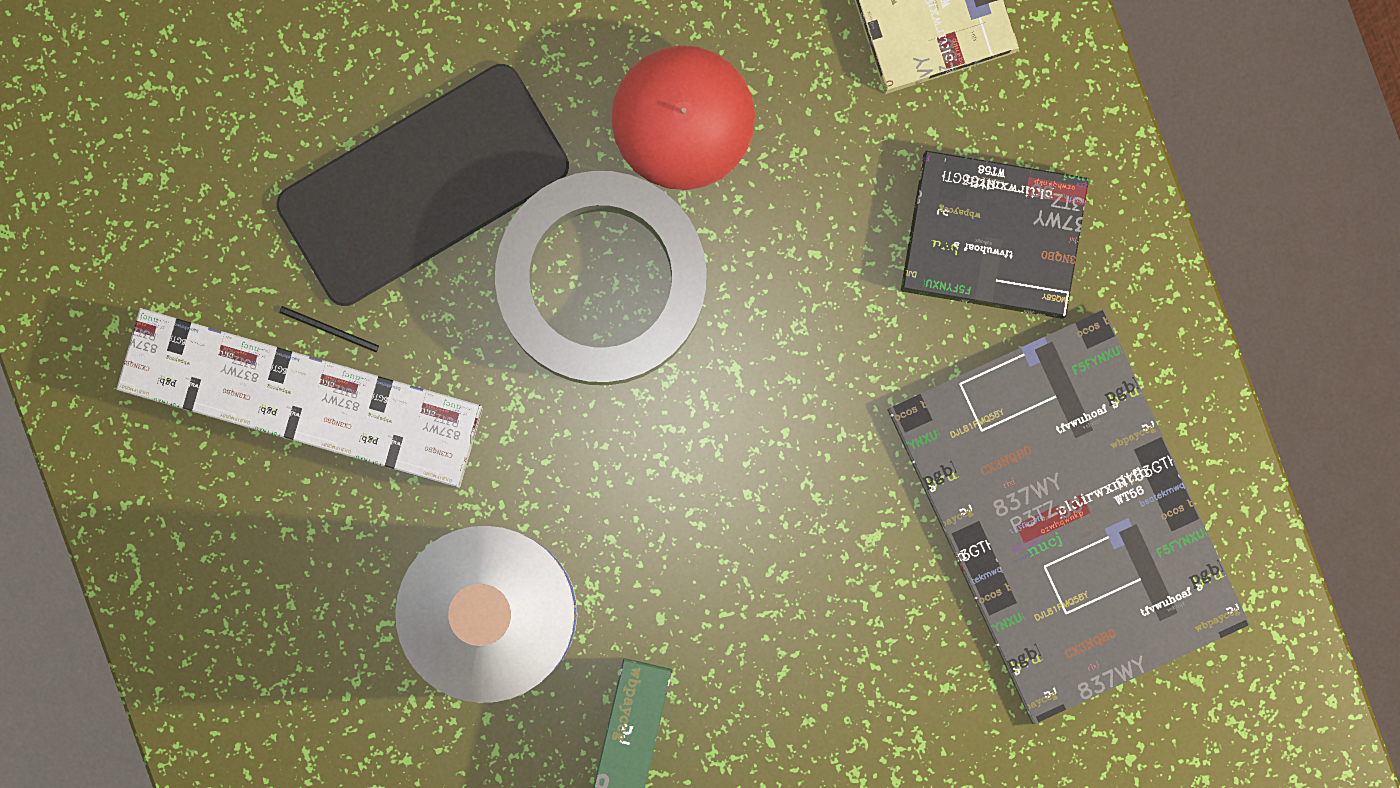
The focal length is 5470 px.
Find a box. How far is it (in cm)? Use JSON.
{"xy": [299, 398], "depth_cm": 291.5}
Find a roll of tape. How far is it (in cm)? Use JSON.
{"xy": [570, 205], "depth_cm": 291.1}
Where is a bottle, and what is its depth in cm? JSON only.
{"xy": [485, 614], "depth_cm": 264.0}
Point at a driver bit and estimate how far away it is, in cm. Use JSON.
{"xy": [329, 329], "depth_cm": 295.1}
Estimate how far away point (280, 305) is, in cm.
295.5
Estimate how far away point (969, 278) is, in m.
2.93
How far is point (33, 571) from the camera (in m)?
3.62
